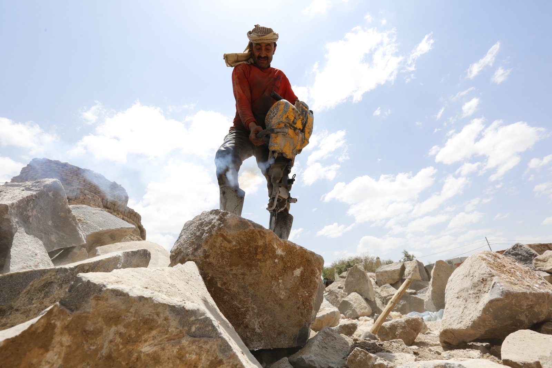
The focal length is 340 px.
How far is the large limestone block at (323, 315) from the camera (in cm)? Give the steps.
Endpoints: (329, 302), (315, 331)
Real span ≈ 30.8 cm
Span in the image = √((329 - 315)² + (331 - 302)²) = 32 px
Depth = focal length · real span / span in the image = 340 · 30.8 / 32 = 327.2 cm
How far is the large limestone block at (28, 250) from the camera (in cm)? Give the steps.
Endpoints: (4, 265), (53, 264)
Real span ≈ 29.2 cm
Span in the image = √((53 - 4)² + (265 - 264)²) = 49 px
Depth = focal length · real span / span in the image = 340 · 29.2 / 49 = 202.6 cm
